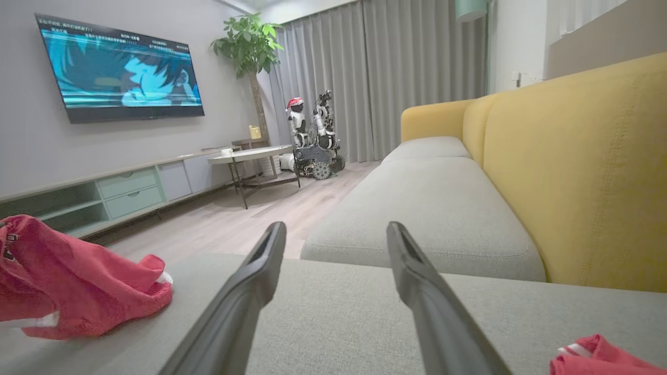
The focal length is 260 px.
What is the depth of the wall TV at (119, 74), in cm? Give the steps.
Actual size: about 72.5 cm
Edge pixels: (117, 29), (122, 120)
Size in the image = sqrt((122 - 117)^2 + (120 - 29)^2) = 91 px
Depth = focal length * actual size / size in the image = 260 * 72.5 / 91 = 207.1 cm
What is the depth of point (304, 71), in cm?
362.5
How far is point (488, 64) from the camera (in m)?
2.729
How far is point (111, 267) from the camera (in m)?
0.367
